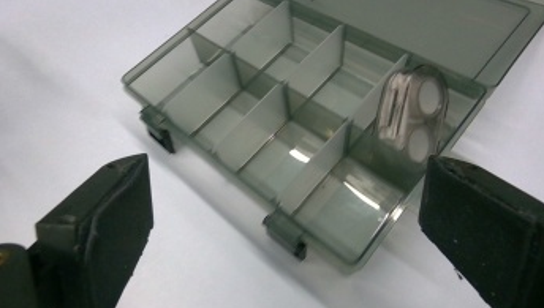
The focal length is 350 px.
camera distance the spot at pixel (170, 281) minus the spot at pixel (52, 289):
5.7 inches
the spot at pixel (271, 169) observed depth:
9.2 inches
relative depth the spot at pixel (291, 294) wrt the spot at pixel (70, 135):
-3.0 inches
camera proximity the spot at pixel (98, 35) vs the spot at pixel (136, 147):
The spot at pixel (136, 147)
